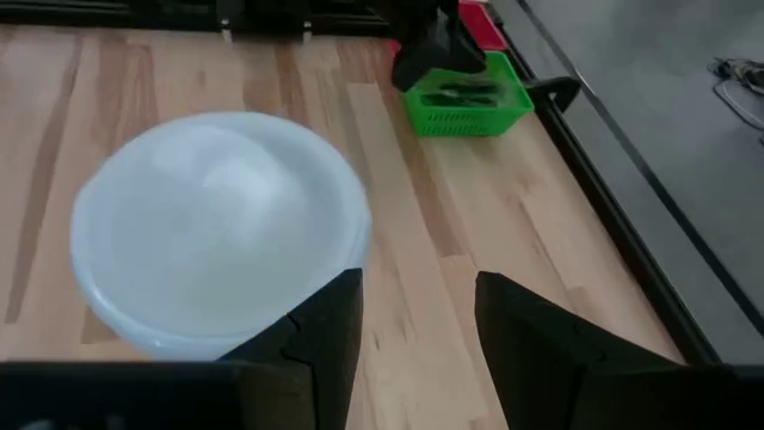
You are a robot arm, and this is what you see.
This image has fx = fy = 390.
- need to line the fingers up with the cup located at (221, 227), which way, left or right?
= left
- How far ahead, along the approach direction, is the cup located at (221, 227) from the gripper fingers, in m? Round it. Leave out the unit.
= 0.04
